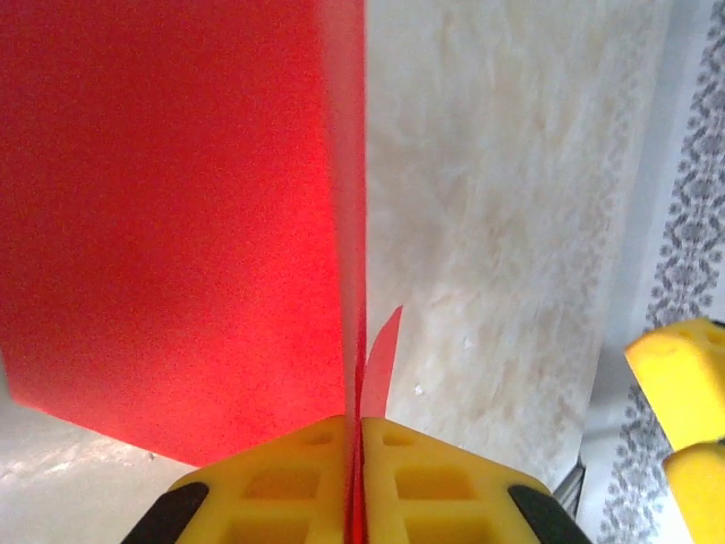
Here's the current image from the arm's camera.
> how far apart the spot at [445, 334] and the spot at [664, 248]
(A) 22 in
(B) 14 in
A
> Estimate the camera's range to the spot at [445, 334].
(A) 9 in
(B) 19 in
A
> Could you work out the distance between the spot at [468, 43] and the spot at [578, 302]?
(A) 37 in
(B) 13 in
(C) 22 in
B
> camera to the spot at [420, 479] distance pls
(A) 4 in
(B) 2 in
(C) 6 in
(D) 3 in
D
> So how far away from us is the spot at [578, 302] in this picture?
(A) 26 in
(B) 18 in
B
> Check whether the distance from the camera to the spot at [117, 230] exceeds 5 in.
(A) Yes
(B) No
B
